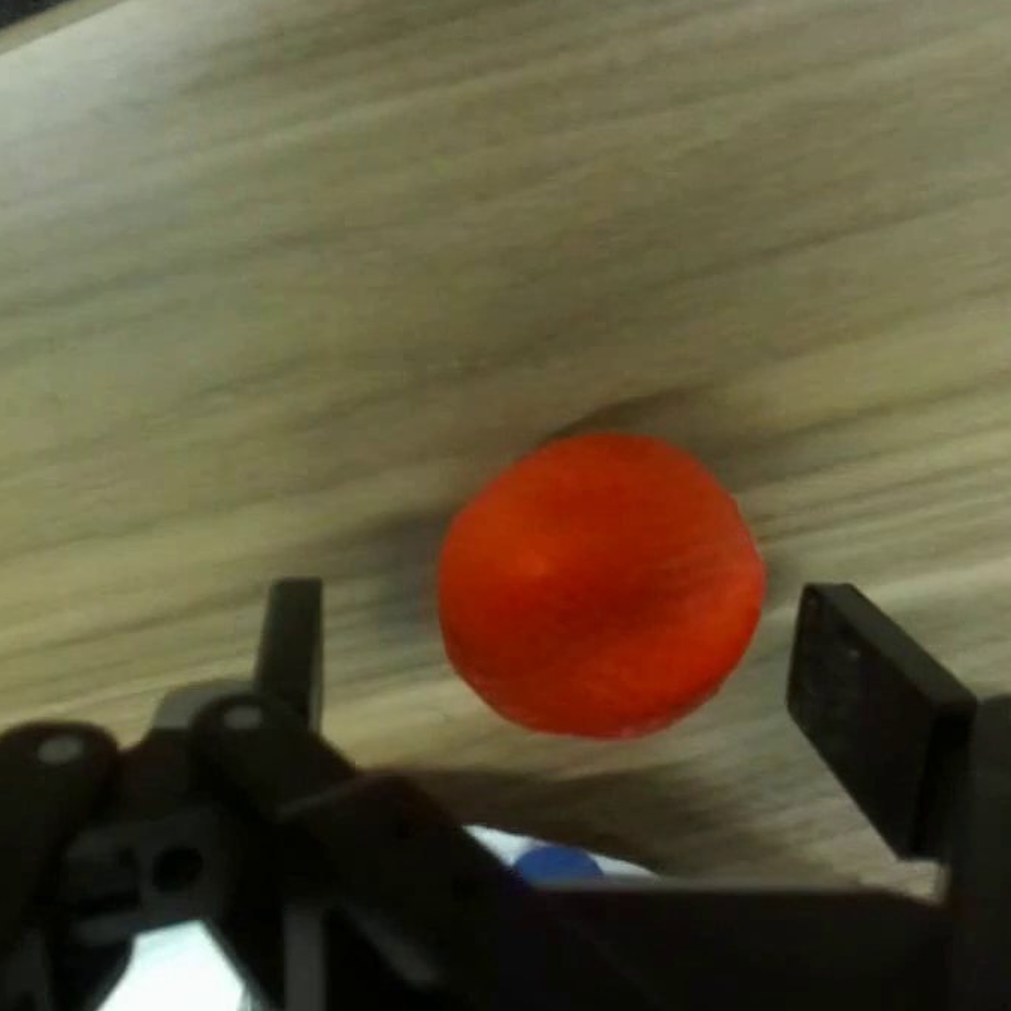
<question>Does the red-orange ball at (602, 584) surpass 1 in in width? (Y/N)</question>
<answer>Y</answer>
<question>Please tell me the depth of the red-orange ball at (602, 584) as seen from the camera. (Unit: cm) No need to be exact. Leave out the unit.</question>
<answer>13</answer>
